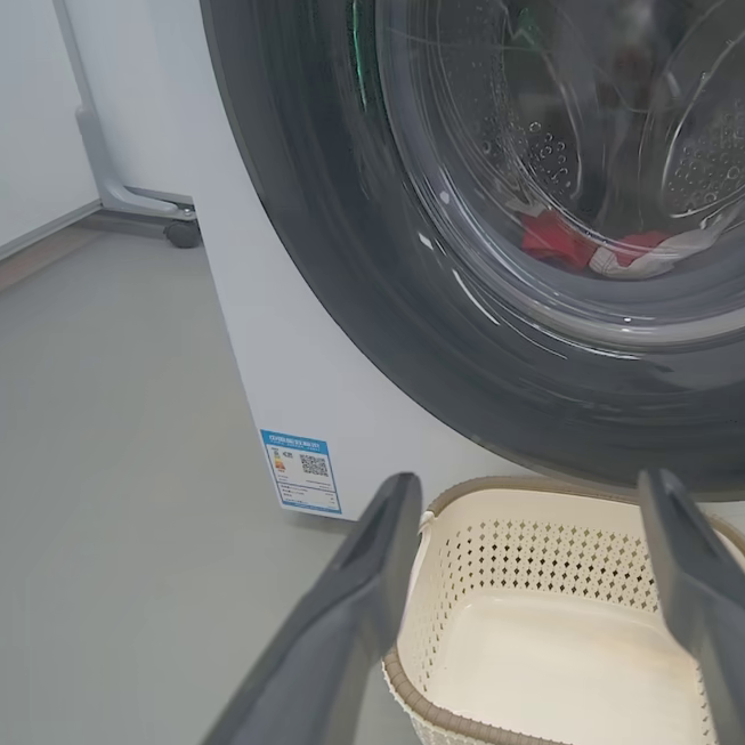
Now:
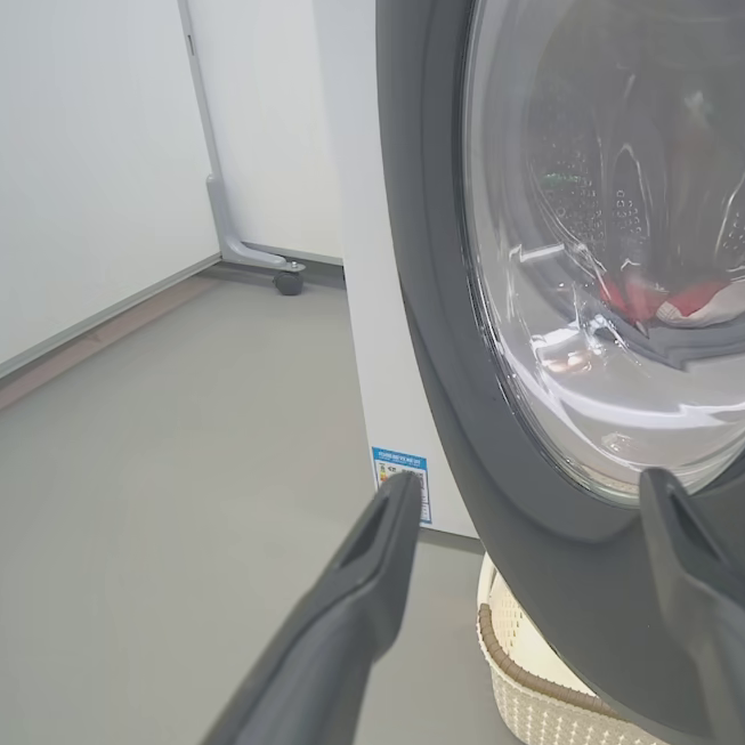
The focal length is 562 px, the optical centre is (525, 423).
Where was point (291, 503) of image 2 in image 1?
[172, 495]
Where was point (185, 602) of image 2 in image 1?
[43, 612]
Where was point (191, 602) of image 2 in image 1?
[50, 611]
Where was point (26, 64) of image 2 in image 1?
out of view
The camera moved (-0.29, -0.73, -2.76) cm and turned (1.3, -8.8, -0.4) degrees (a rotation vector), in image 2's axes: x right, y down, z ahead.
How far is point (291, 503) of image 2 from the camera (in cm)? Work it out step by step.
Match in image 1: (172, 495)
Lens distortion: too large to triangulate
Depth by eye: about 60.9 cm
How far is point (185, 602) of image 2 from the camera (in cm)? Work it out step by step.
Match in image 1: (43, 612)
Lens distortion: too large to triangulate
Depth by eye: about 51.4 cm
